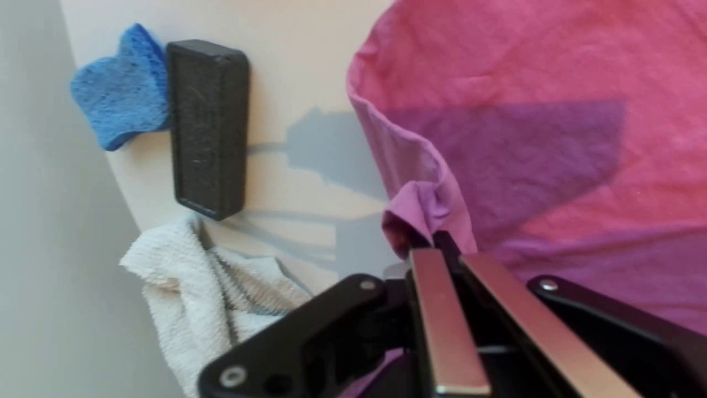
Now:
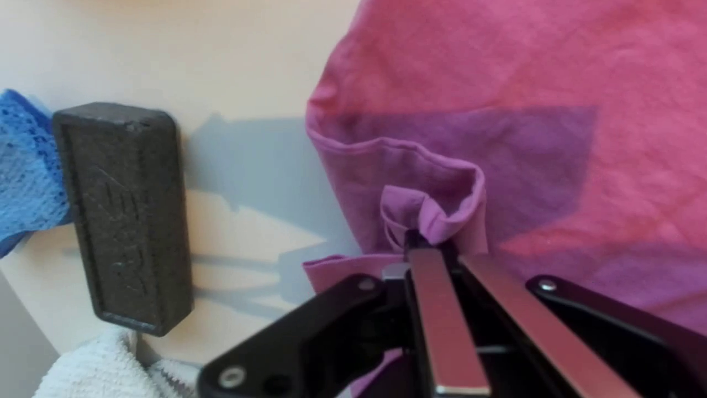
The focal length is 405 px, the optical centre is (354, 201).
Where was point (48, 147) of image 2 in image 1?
[159, 69]
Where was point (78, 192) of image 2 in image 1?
[176, 104]
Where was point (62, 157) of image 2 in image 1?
[168, 76]
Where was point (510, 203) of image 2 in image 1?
[482, 148]
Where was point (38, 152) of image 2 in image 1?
[152, 72]
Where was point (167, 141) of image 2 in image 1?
[241, 72]
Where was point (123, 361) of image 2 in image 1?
[189, 238]
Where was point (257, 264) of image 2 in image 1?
[294, 177]
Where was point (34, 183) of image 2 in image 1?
[145, 95]
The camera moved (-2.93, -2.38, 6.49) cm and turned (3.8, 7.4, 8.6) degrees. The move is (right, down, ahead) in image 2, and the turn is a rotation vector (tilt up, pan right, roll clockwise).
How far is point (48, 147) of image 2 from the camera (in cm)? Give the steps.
Same point in image 1: (159, 69)
Lens distortion: small
Corrected for the turn = (159, 69) rotated by (-3.8, -7.4, -8.6) degrees = (77, 125)
Disparity in x = 77 - 48 = 29 px
Pixels from centre = 77 - 354 = -277 px
Depth = (focal length · move right - pixels from centre · move ahead) / disparity = (405 · (-2.93) - (-277) · 6.49) / 29 = (-1186.65 - (-1797.73)) / 29 = 611.08 / 29 = 21.1 cm
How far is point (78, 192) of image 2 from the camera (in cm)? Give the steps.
Same point in image 1: (176, 104)
Lens distortion: small
Corrected for the turn = (176, 104) rotated by (-3.8, -7.4, -8.6) degrees = (101, 159)
Disparity in y = 159 - 192 = -33 px
Pixels from centre = 159 - 201 = -42 px
Depth = (focal length · move down - pixels from centre · move ahead) / disparity = (405 · (-2.38) - (-42) · 6.49) / (-33) = (-963.9 - (-272.58)) / (-33) = -691.32 / (-33) = 20.9 cm
